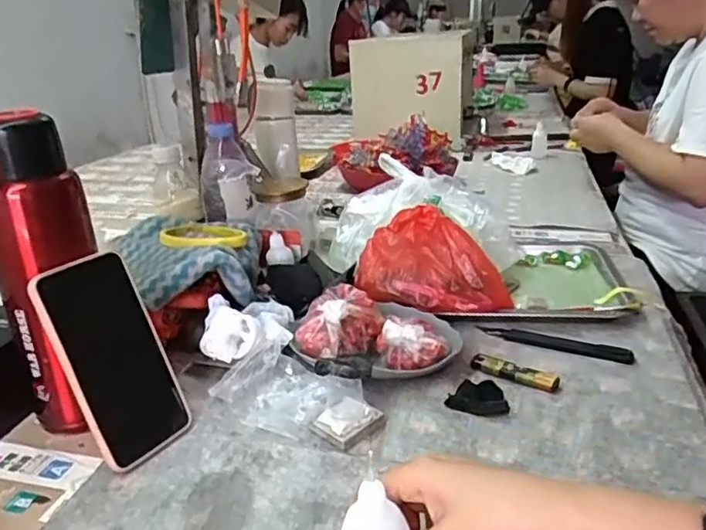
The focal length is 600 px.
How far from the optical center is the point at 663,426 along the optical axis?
478 mm

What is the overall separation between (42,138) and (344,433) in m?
0.324

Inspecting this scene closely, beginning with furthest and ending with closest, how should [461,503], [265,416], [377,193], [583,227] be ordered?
[583,227] → [377,193] → [265,416] → [461,503]

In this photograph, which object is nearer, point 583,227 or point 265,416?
point 265,416

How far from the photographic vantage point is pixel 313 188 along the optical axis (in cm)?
124.1

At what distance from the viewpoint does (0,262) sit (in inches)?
18.29

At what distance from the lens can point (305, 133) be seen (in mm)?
1882

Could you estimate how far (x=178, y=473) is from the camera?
18.03 inches

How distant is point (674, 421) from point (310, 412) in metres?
0.294

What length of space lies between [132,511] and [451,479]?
0.235m

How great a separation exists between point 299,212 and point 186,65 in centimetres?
28.5

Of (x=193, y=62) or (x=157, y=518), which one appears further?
(x=193, y=62)

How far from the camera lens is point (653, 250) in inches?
44.87

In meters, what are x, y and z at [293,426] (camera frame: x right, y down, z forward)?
(-0.050, 0.134, 0.499)

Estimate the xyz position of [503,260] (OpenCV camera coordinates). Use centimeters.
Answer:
(18.5, -0.5, 74.1)

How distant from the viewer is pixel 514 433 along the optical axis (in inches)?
18.97

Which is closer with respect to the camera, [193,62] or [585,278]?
[585,278]

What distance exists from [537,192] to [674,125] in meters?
0.249

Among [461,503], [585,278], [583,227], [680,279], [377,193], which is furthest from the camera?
[680,279]

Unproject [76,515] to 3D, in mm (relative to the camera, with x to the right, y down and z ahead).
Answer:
(-195, 177, 425)

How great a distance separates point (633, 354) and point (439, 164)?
62.6 centimetres

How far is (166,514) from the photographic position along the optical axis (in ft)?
1.386

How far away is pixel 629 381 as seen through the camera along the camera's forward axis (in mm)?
535
